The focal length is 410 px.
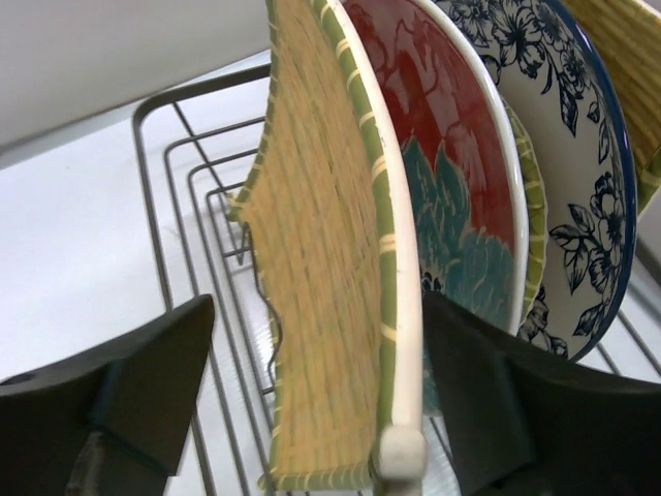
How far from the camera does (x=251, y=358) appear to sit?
304mm

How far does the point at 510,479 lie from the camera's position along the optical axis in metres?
0.079

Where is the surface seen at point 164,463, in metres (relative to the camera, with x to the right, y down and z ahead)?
(-0.044, 0.056, 0.106)

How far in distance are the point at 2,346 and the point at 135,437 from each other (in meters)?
0.304

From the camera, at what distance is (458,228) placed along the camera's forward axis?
17.7 centimetres

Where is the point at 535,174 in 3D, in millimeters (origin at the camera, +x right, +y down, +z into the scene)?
(88, -33, 177)

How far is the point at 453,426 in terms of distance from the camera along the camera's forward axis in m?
0.117

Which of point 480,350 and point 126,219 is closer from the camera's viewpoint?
point 480,350

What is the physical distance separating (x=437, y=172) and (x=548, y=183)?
0.049m

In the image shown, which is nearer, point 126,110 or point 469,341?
point 469,341

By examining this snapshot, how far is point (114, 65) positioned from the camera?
419mm

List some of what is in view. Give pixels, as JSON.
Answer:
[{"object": "yellow woven plate", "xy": [320, 258]}]

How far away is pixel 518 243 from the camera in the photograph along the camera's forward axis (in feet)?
0.450

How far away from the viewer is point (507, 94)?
189mm

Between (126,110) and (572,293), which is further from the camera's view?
(126,110)

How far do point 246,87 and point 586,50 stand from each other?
362 mm

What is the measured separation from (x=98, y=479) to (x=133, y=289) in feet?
0.913

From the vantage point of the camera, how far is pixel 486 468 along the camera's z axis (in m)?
0.091
